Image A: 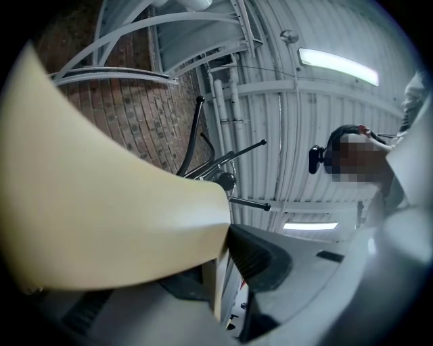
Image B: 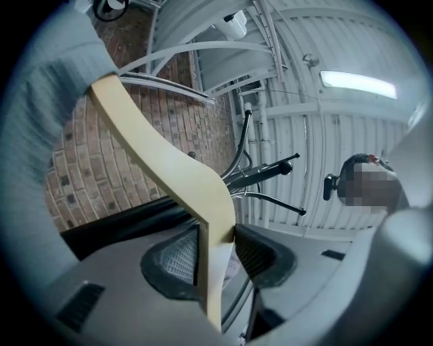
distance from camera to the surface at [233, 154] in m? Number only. 1.34
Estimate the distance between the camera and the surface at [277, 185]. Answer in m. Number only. 1.57
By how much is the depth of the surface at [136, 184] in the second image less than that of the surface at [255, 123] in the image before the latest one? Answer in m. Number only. 0.91
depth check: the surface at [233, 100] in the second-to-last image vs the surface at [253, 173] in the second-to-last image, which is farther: surface at [253, 173] in the second-to-last image
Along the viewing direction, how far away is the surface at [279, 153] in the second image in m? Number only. 1.43
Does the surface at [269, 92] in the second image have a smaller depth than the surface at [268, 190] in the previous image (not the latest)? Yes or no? yes
